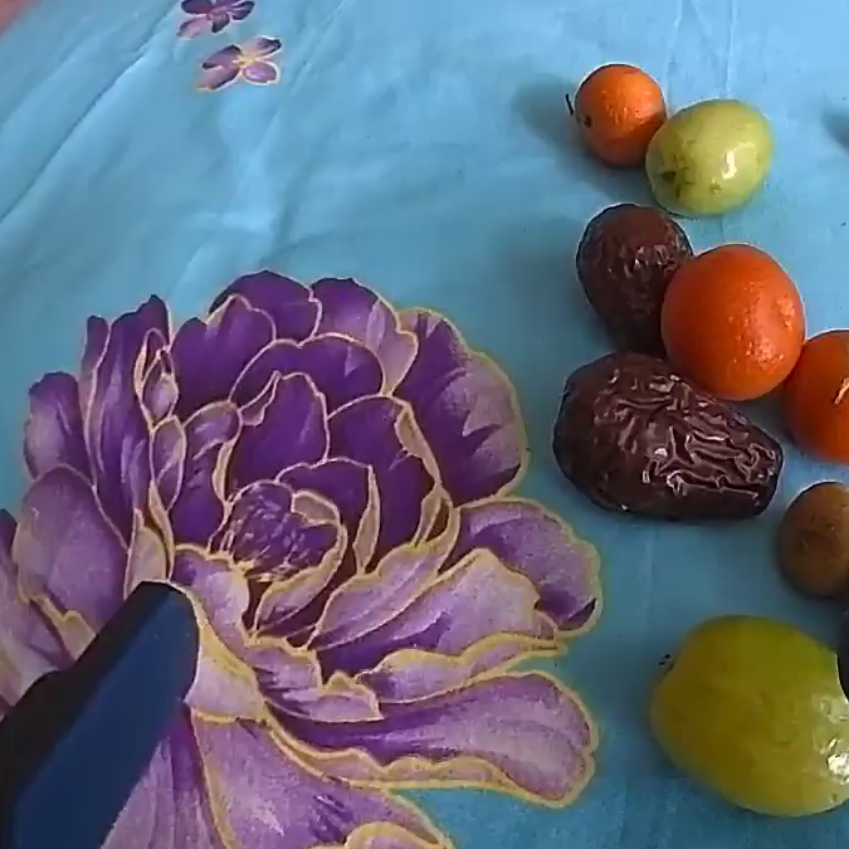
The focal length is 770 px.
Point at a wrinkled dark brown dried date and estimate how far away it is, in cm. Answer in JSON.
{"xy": [640, 439], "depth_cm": 16.8}
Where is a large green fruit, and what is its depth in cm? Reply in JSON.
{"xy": [752, 711], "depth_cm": 12.7}
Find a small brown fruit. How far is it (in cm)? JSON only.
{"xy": [823, 535], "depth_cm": 16.3}
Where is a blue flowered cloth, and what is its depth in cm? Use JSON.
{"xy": [215, 297], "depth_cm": 22.9}
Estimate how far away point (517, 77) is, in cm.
29.2
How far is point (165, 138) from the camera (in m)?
0.280
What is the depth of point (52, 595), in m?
0.174
